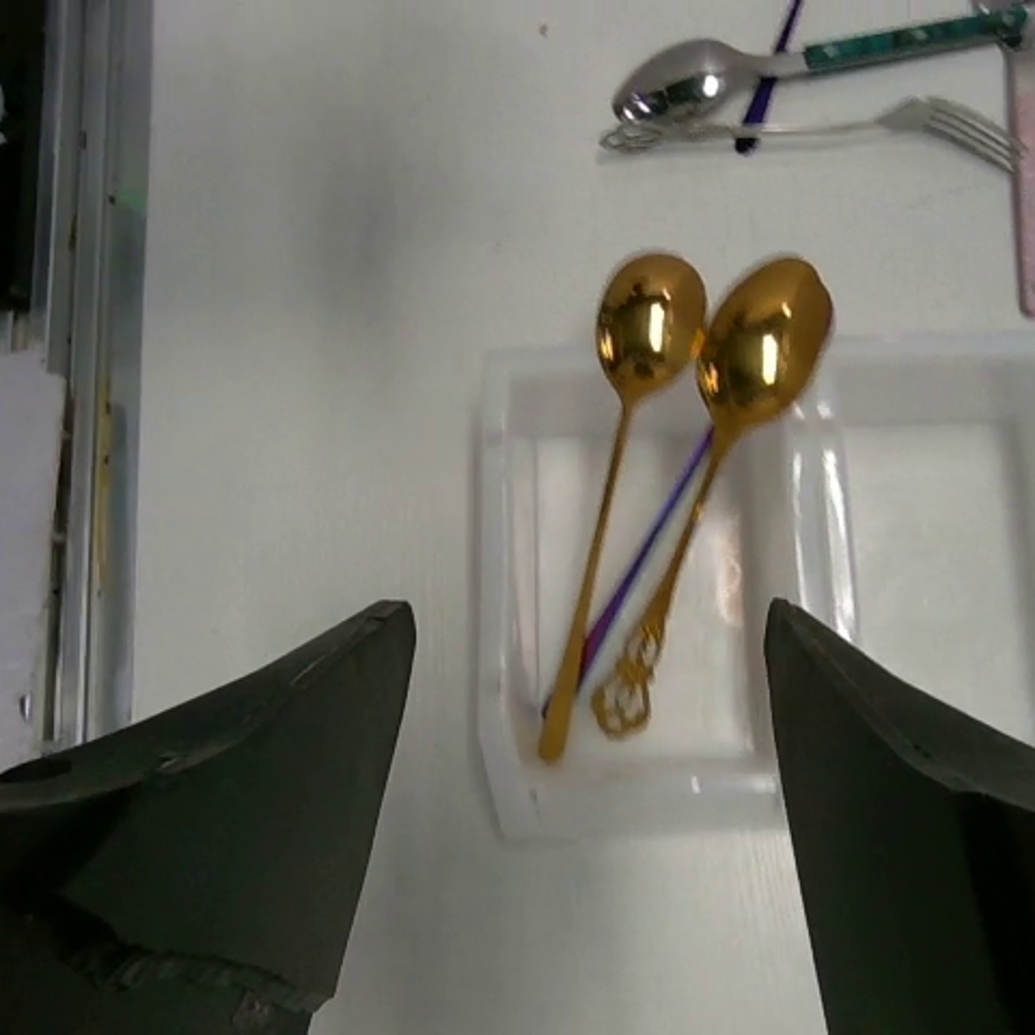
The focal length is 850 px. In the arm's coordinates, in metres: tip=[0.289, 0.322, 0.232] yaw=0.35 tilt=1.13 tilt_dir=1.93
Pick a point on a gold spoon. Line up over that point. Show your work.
Gold spoon: at (768, 333)
Spot straight below the gripper: (615, 688)
Offset right in the picture: about 0.055 m
Offset up in the picture: about 0.121 m
Picture right, in the arm's axes = (cos(yaw), sin(yaw)) = (cos(0.35), sin(0.35)) = (0.939, 0.343)
Picture up, in the arm's axes = (-sin(yaw), cos(yaw)) = (-0.343, 0.939)
Move = offset right * picture right + offset up * picture up = 0.055 * (0.939, 0.343) + 0.121 * (-0.343, 0.939) = (0.010, 0.132) m
New position = tip + move = (0.289, 0.322) + (0.010, 0.132) = (0.299, 0.454) m
Length of the move = sqrt(0.010^2 + 0.132^2) = 0.132 m
Lined up to begin with (within 0.02 m)? 0.132 >= 0.02, so no
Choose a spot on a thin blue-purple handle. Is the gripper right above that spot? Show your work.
Thin blue-purple handle: at (744, 145)
Spot straight below the gripper: (615, 688)
Offset right in the picture: about 0.061 m
Offset up in the picture: about 0.266 m
Picture right, in the arm's axes = (cos(yaw), sin(yaw)) = (cos(0.35), sin(0.35)) = (0.939, 0.343)
Picture up, in the arm's axes = (-sin(yaw), cos(yaw)) = (-0.343, 0.939)
Move = offset right * picture right + offset up * picture up = 0.061 * (0.939, 0.343) + 0.266 * (-0.343, 0.939) = (-0.034, 0.271) m
New position = tip + move = (0.289, 0.322) + (-0.034, 0.271) = (0.255, 0.593) m
Length of the move = sqrt((-0.034)^2 + 0.271^2) = 0.273 m
Lined up (within 0.02 m)? 0.273 >= 0.02, so no
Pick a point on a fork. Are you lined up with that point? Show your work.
Fork: at (936, 117)
Spot straight below the gripper: (615, 688)
Offset right in the picture: about 0.157 m
Offset up in the picture: about 0.280 m
Picture right, in the arm's axes = (cos(yaw), sin(yaw)) = (cos(0.35), sin(0.35)) = (0.939, 0.343)
Picture up, in the arm's axes = (-sin(yaw), cos(yaw)) = (-0.343, 0.939)
Move = offset right * picture right + offset up * picture up = 0.157 * (0.939, 0.343) + 0.280 * (-0.343, 0.939) = (0.051, 0.317) m
New position = tip + move = (0.289, 0.322) + (0.051, 0.317) = (0.340, 0.639) m
Length of the move = sqrt(0.051^2 + 0.317^2) = 0.321 m
Lined up (within 0.02 m)? 0.321 >= 0.02, so no
